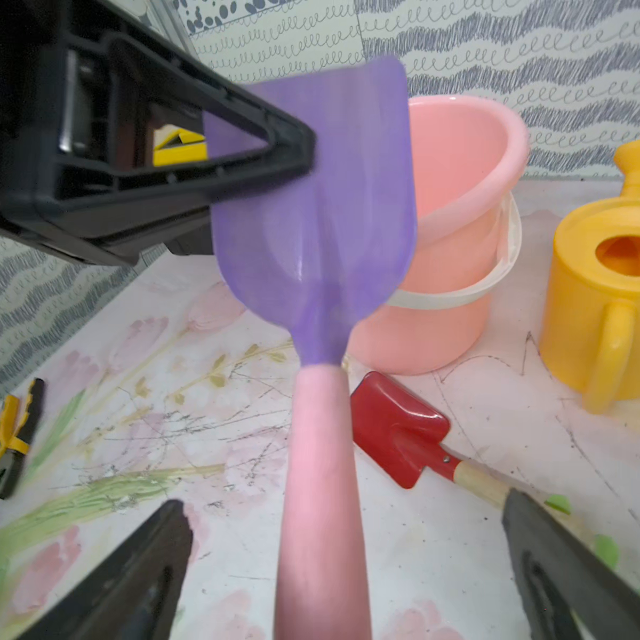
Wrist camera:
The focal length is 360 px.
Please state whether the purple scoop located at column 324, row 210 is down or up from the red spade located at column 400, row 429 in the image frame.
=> up
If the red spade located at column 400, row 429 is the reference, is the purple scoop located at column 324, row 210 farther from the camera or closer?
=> closer
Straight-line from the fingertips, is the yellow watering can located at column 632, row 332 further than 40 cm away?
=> no
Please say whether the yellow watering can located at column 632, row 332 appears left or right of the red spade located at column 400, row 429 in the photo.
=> right
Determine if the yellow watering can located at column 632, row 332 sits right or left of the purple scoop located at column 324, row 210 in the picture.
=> right
